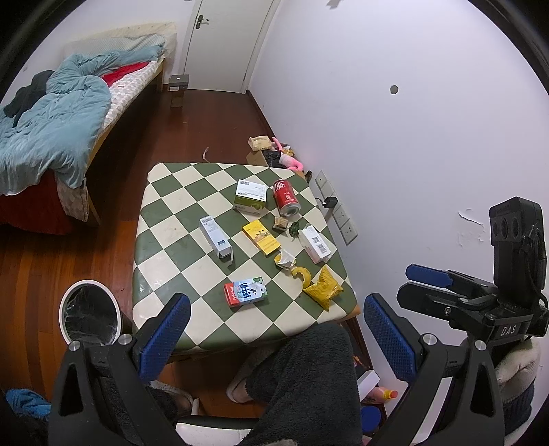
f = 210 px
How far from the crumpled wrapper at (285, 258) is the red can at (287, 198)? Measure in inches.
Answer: 6.9 inches.
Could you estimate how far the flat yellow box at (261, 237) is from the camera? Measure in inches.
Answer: 21.6 inches.
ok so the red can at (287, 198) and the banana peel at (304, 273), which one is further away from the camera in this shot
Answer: The red can.
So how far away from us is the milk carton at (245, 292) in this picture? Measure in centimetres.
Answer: 42.8 centimetres.
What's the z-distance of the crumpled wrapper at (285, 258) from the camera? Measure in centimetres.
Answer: 53.0 centimetres.
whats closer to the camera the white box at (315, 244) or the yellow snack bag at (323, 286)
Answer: The yellow snack bag.
